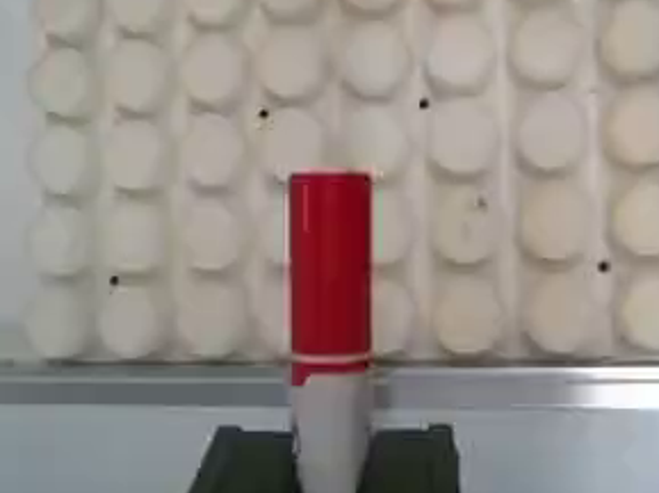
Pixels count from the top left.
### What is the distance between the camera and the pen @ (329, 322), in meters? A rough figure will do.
About 0.13 meters.

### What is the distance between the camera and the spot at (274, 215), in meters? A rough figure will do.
About 0.33 meters.

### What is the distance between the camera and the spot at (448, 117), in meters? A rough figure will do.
About 0.31 meters.

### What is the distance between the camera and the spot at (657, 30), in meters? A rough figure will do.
About 0.29 meters.

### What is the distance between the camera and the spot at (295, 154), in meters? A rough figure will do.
About 0.32 meters.

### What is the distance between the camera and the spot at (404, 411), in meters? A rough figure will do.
About 0.32 meters.

